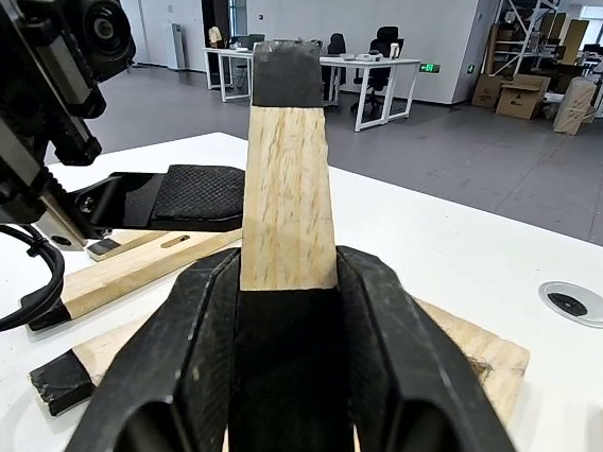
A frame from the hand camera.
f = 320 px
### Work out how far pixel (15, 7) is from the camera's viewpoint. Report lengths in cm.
~9.3 centimeters.

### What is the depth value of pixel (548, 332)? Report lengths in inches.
~10.3 inches.

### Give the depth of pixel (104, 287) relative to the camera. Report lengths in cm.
~24.9 centimeters.

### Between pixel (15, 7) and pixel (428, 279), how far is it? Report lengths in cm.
~32.3 centimeters.

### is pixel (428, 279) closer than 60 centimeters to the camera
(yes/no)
Yes.

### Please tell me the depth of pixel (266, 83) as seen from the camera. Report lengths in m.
~0.118 meters.

